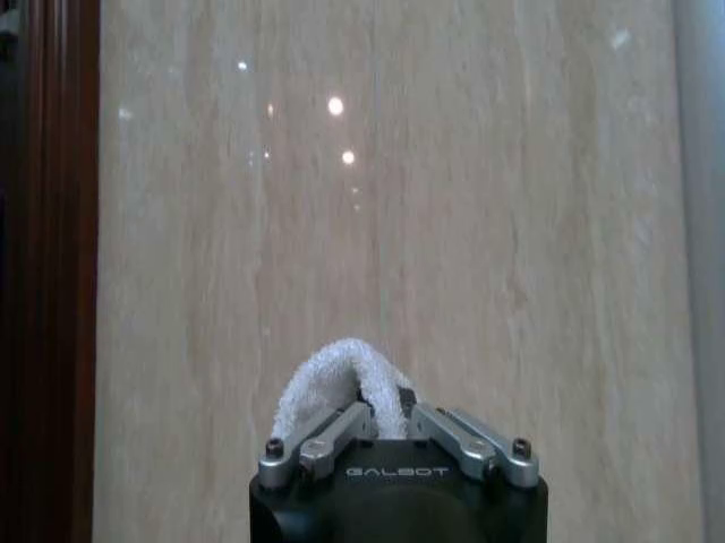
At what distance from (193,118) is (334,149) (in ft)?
0.41

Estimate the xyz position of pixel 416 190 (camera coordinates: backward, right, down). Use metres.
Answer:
(-0.311, 0.041, -0.056)

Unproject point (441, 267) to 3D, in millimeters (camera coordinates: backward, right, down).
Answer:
(-306, 61, -7)

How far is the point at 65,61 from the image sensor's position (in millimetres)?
307

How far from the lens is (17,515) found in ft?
0.93

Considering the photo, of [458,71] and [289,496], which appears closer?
[289,496]

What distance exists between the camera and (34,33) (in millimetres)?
317

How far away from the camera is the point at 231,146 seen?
316 mm

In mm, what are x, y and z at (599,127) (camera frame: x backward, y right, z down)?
(-312, 197, -97)

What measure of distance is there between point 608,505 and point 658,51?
289 millimetres

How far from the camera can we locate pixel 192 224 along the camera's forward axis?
1.025 ft

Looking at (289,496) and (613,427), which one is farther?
(613,427)

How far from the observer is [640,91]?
31.3 centimetres

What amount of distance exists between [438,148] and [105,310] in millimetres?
301

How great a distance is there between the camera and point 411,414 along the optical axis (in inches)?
6.74

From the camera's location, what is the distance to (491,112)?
314 mm

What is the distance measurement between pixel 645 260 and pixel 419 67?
22.4 centimetres

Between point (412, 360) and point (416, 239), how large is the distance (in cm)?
7.5

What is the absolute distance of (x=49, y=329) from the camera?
29.2cm

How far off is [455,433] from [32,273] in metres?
0.35

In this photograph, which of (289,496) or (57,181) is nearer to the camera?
(289,496)
